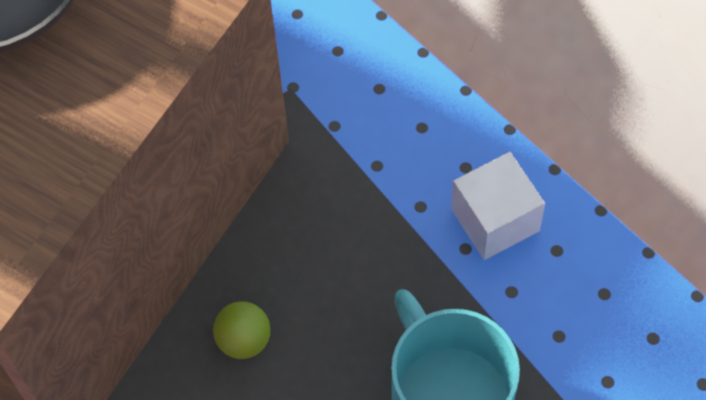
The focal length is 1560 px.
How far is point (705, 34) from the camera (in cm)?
130.1
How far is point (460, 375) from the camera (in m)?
1.176
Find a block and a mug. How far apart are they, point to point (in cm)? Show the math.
Block: pixel (497, 205), depth ≈ 118.5 cm
Mug: pixel (451, 356), depth ≈ 118.2 cm
Difference across the image ≈ 11.9 cm
Depth difference = 118.5 - 118.2 = 0.3 cm
Total distance = √(difference across the image² + depth difference²) = √(11.9² + 0.3²) = 11.9 cm
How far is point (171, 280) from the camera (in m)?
1.178
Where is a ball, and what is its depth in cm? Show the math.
Pixel: (241, 330)
Edge pixels: (216, 317), (267, 343)
Size in the image = √((267 - 216)² + (343 - 317)²) = 57 px
Physical size ≈ 4.2 cm
Distance from the camera = focal length · physical size / size in the image = 1560 · 4.2 / 57 = 114.9 cm
